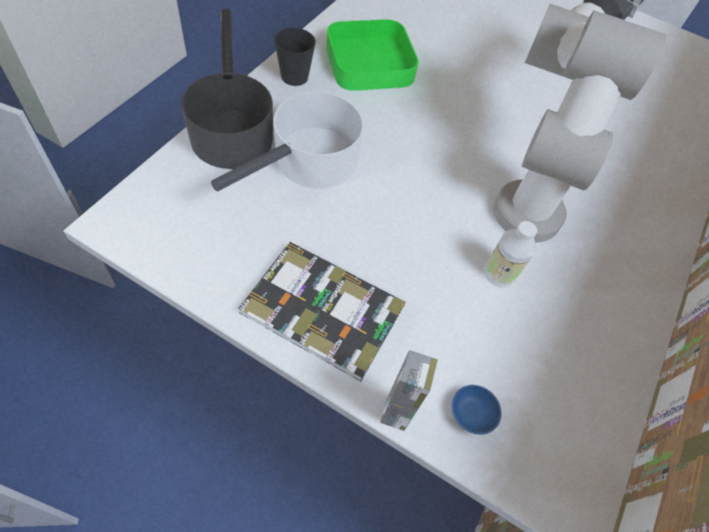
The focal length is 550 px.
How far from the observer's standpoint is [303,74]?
1189 mm

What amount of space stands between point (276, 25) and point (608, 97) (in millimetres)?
2208

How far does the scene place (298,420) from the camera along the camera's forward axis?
1670 millimetres

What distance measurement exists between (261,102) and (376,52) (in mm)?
358

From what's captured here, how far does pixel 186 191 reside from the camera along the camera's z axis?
1028mm

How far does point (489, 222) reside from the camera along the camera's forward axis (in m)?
1.06

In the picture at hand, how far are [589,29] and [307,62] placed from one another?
57.7 centimetres

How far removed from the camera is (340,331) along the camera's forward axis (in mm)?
887

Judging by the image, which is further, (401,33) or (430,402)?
(401,33)

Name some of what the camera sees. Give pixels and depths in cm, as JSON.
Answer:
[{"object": "pot", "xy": [312, 134], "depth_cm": 113.5}, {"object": "box", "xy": [409, 390], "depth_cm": 69.4}, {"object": "bowl", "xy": [476, 410], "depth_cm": 85.3}, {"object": "cup", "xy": [292, 62], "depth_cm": 115.0}]

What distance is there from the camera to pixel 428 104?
1228mm

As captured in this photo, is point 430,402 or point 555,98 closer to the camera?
point 430,402

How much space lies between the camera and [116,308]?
1807 mm

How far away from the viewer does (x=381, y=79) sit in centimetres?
121.4

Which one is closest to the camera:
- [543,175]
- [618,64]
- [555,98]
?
[618,64]

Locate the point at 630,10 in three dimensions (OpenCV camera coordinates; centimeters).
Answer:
(50.6, -46.9, 100.0)

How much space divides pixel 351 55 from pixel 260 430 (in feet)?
3.58

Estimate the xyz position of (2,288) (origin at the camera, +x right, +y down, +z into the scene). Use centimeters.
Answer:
(-116.5, 7.5, 180.3)
